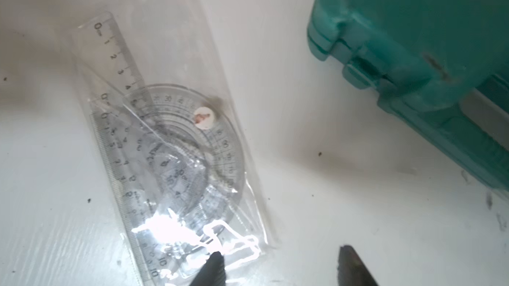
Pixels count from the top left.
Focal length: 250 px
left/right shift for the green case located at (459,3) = 7 cm to the right
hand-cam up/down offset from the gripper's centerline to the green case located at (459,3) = 9 cm up
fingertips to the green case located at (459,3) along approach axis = 4 cm
